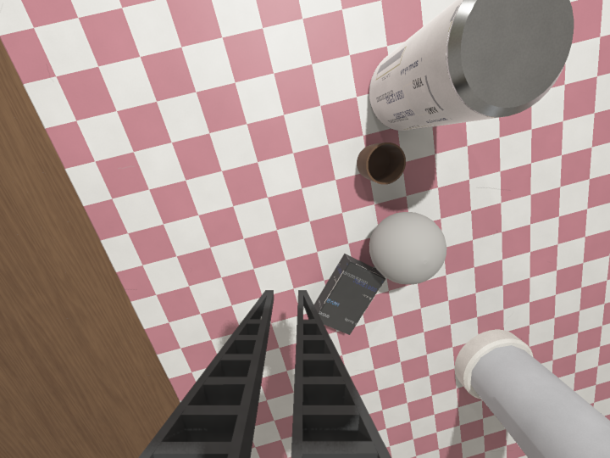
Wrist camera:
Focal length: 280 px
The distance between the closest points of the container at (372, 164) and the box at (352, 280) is 7.8 centimeters.
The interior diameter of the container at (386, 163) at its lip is 3.2 centimeters.
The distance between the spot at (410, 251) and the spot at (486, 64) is 13.2 centimeters.
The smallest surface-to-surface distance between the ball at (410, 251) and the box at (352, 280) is 0.6 centimeters.
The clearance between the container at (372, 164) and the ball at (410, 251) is 3.0 centimeters.
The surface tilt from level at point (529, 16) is 0 degrees.
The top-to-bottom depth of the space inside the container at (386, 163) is 2.9 centimeters.
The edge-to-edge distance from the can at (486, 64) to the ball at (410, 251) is 7.1 centimeters.
